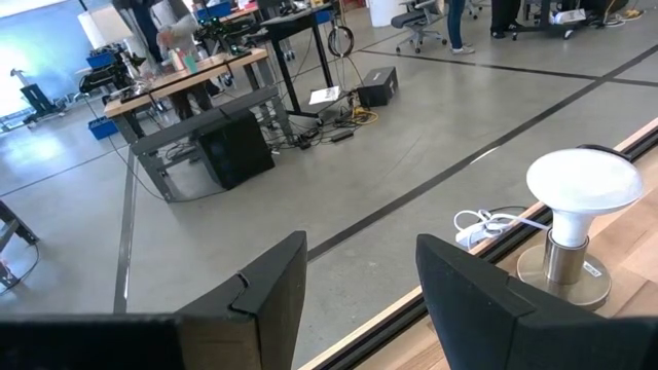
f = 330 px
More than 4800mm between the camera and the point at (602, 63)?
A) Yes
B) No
B)
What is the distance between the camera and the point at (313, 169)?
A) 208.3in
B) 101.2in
B)
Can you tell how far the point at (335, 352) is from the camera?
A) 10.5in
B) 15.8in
B)
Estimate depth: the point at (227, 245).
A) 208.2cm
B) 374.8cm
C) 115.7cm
A)
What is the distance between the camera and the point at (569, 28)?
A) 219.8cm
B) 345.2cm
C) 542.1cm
B)
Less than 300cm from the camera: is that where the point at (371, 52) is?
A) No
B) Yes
A)
